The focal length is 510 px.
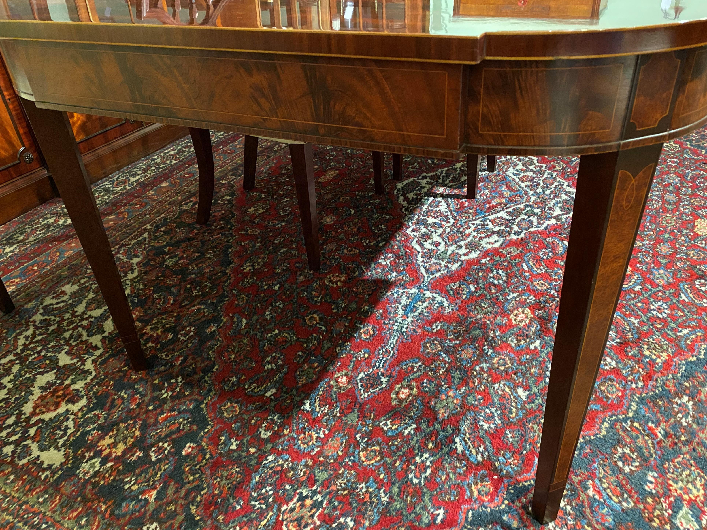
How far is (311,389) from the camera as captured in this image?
4.76 ft

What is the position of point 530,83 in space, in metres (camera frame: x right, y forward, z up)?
(0.23, 0.68, 0.24)

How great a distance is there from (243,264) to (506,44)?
149 centimetres

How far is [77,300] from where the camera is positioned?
1864 millimetres

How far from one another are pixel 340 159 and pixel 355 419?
173cm

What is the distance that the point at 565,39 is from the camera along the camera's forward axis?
2.07ft

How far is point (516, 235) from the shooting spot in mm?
2075

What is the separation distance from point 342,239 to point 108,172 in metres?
1.50

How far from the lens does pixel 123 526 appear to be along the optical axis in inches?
44.8

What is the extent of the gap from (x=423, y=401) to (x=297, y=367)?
1.26 feet

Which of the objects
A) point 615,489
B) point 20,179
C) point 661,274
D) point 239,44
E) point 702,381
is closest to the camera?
point 239,44

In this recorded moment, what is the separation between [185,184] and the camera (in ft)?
8.65

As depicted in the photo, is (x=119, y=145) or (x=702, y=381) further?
(x=119, y=145)

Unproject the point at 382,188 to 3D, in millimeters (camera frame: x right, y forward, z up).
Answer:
(133, 2382, 354)

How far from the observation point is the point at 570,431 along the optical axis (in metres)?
1.03

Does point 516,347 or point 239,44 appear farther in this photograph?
point 516,347

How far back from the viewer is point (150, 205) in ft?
8.04

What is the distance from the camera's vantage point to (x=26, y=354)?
163 centimetres

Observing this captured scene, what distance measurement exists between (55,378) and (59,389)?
6 cm

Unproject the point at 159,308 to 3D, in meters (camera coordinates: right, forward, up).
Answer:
(-0.68, 1.79, -0.15)

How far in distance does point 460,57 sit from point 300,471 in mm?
989

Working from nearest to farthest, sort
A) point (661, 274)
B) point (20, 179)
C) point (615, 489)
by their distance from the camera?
point (615, 489) < point (661, 274) < point (20, 179)

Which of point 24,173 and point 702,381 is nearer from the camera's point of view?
point 702,381
